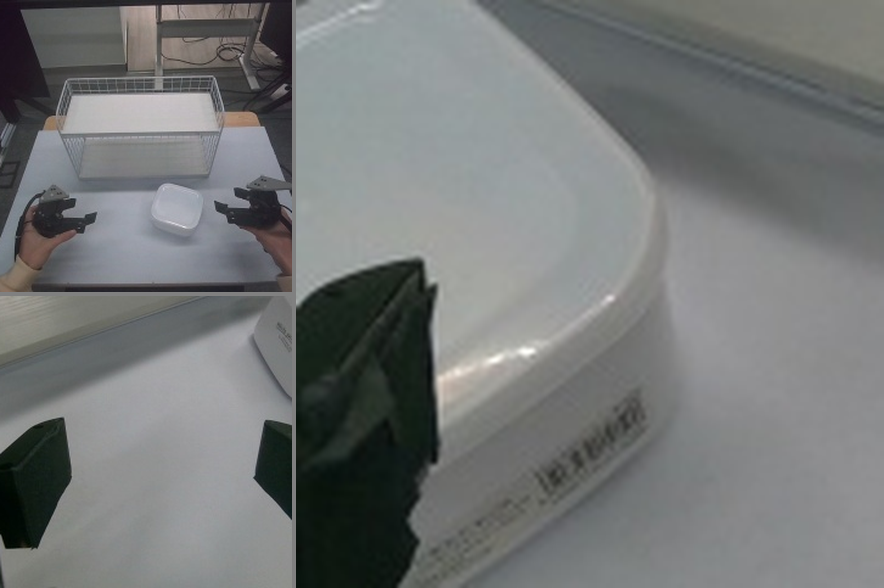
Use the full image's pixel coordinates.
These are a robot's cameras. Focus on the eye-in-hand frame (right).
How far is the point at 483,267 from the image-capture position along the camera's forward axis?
179mm

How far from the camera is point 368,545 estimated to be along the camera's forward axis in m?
0.082

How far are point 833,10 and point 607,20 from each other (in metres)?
0.072

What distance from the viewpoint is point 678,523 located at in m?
0.211

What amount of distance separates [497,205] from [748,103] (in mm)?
115

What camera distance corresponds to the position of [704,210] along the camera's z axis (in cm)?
25.7

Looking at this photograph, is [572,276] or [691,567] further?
[691,567]

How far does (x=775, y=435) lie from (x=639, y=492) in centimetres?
3.4

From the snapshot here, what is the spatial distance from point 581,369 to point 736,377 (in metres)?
0.065

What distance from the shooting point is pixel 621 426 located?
20.0 cm

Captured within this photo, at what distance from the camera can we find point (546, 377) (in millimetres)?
171

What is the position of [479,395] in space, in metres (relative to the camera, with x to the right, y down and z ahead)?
(-0.018, 0.017, 0.166)

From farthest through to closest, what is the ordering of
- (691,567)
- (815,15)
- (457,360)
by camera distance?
1. (815,15)
2. (691,567)
3. (457,360)

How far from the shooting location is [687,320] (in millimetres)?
239

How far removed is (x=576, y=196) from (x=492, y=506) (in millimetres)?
62

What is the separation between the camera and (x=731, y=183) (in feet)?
0.856

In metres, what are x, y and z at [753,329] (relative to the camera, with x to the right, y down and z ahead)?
(0.040, 0.009, 0.233)

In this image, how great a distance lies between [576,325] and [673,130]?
0.121 meters

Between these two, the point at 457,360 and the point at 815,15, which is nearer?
the point at 457,360

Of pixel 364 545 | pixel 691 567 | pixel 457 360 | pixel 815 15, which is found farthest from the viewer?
pixel 815 15

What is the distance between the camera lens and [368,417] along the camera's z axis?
0.272ft

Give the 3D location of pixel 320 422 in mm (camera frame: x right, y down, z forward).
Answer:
(-20, 10, 75)

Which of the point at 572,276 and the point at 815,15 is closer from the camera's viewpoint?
the point at 572,276
